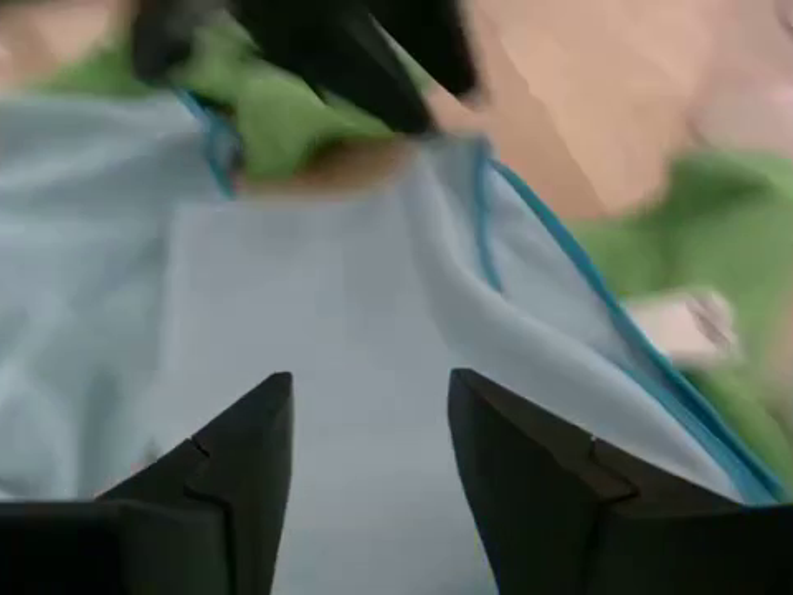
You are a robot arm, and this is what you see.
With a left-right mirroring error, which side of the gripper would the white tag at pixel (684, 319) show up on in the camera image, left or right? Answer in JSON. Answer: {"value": "left"}
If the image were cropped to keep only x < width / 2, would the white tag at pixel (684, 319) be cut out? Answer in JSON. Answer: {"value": "yes"}
